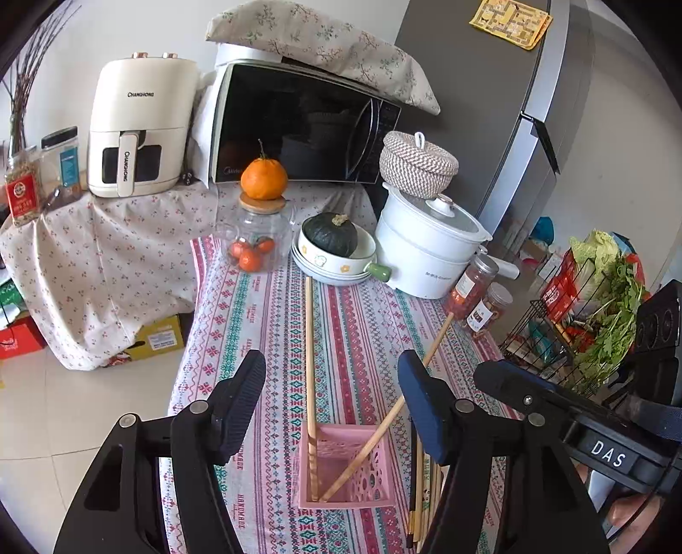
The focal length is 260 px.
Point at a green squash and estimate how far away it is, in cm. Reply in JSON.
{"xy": [330, 231], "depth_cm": 45.6}
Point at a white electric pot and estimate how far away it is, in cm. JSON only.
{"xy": [429, 241], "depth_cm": 44.9}
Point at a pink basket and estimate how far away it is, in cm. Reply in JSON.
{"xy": [370, 487], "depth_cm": 18.8}
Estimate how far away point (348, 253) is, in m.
0.47
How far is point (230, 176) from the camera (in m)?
0.46
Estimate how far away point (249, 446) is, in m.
0.24
